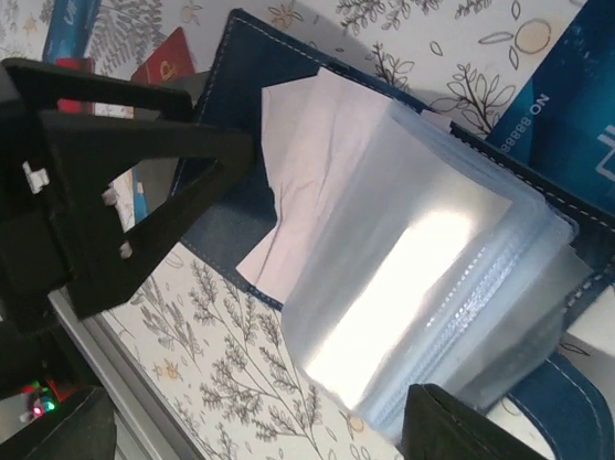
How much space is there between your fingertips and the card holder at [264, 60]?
approx. 131 mm
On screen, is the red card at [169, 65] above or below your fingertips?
above
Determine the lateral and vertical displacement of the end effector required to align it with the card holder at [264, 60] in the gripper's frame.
left: 2 mm, then up: 57 mm
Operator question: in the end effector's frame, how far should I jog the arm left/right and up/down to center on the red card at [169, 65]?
left: 51 mm, then up: 49 mm
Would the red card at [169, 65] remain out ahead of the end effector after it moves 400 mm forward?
no
